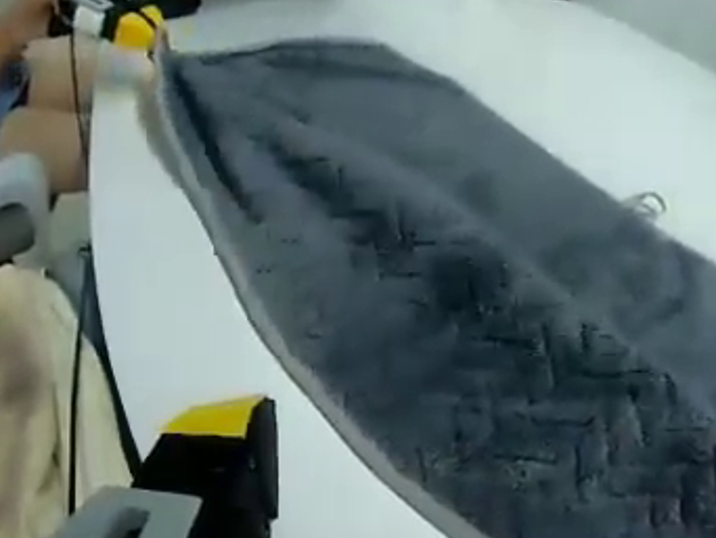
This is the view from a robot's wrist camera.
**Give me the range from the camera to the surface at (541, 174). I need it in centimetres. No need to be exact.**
I'd estimate 31 cm.

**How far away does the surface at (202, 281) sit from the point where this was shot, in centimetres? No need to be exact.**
Maybe 23 cm.

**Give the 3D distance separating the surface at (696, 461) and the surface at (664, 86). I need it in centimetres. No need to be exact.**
approx 65 cm

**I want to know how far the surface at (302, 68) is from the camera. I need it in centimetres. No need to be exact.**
Estimated at 40 cm.

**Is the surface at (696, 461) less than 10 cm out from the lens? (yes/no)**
No

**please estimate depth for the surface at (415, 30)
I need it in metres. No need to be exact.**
About 0.54 m from the camera.

